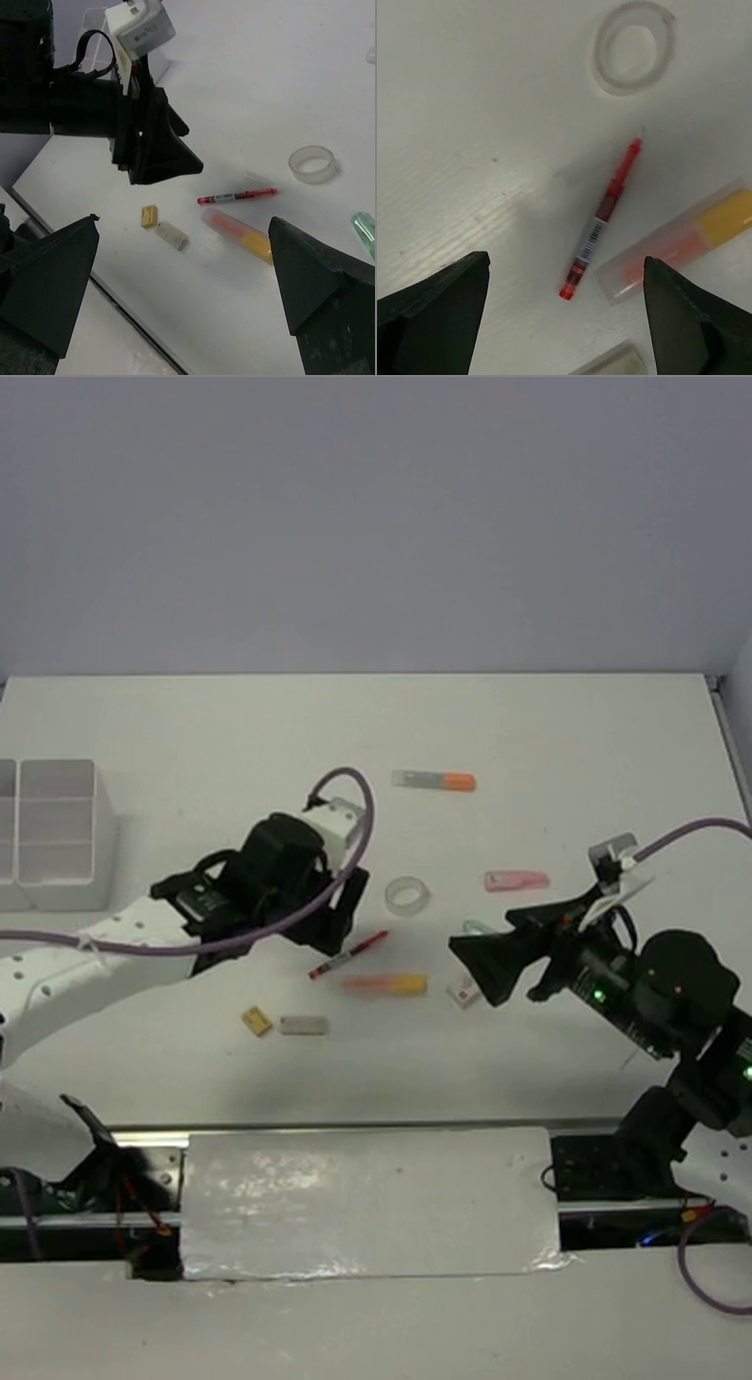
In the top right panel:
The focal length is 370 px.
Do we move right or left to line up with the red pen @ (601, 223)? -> right
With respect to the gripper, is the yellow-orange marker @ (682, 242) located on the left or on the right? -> right
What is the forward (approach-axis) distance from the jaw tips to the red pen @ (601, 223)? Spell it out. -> seven centimetres
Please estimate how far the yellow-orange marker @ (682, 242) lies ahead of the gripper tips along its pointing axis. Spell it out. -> six centimetres
